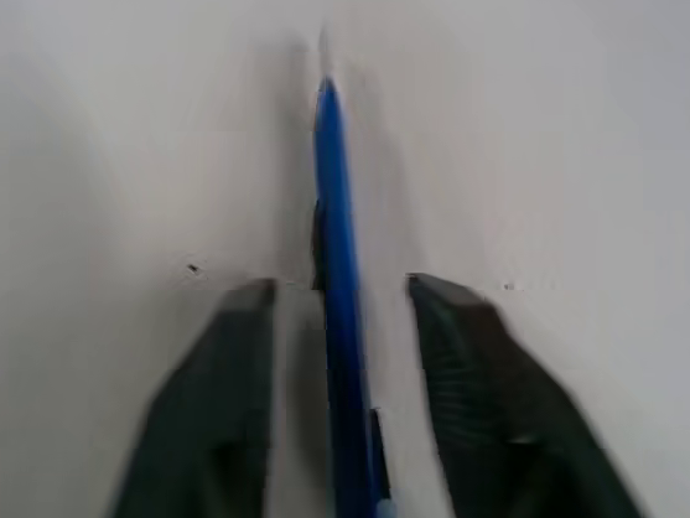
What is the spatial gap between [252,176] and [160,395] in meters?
0.076

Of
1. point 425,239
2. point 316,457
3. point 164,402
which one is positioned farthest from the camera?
point 425,239

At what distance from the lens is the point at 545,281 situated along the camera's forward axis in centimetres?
13.9

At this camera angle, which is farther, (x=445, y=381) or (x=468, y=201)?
(x=468, y=201)

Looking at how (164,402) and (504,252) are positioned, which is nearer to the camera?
(164,402)

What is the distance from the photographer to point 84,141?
0.124 m

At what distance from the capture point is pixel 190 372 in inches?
2.62

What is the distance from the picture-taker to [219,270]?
0.374ft

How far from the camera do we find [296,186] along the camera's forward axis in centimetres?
13.0

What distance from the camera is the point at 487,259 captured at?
0.137 meters

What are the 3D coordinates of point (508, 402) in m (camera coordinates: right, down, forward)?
(0.021, 0.019, 0.064)

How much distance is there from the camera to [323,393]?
100 millimetres

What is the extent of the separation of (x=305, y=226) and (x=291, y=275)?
0.050 ft

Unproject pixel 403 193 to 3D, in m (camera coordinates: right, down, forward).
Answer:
(0.016, -0.018, 0.138)

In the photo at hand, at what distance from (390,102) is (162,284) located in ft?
0.287

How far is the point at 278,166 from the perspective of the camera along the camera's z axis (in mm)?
131

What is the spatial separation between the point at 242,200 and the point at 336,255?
38 millimetres
